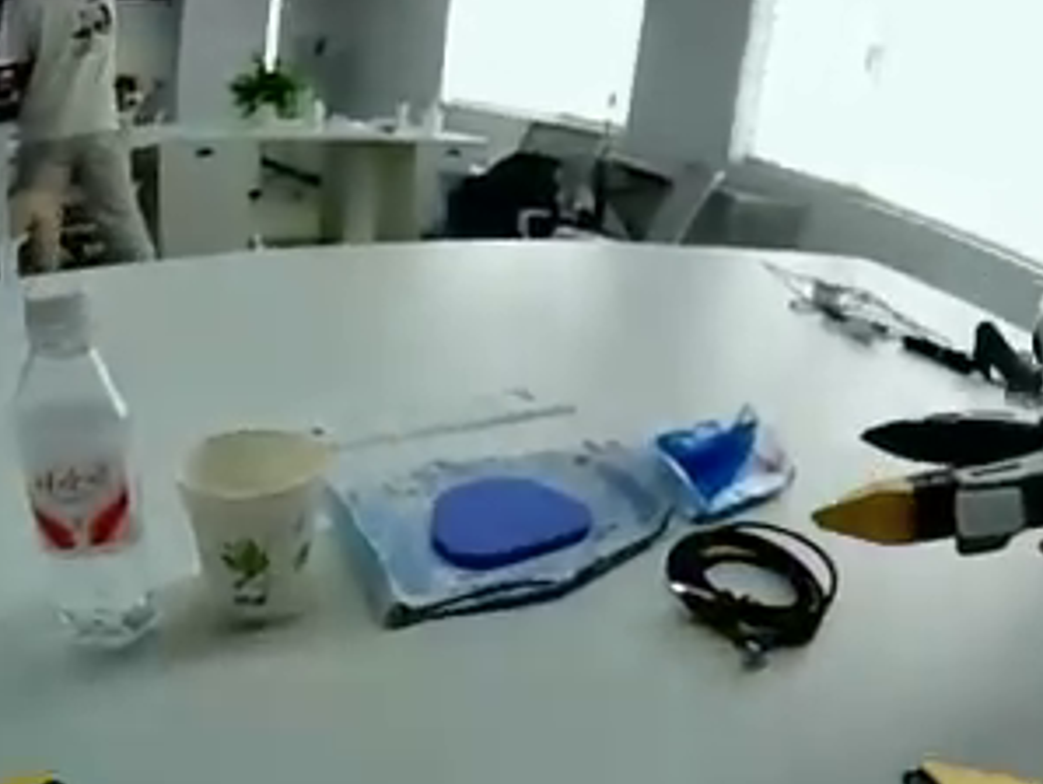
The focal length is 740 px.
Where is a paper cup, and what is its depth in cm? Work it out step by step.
Location: (243, 579)
Endpoints: (255, 432), (255, 621)
Size in the image = 621 − 432 = 189 px
True size ≈ 9.7 cm
Distance = focal length × true size / size in the image = 740 × 9.7 / 189 = 38.0 cm
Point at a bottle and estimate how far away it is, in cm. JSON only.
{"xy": [75, 421], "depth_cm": 27.7}
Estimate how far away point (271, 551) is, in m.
0.343
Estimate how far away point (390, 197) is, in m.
3.444
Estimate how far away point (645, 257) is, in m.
1.262
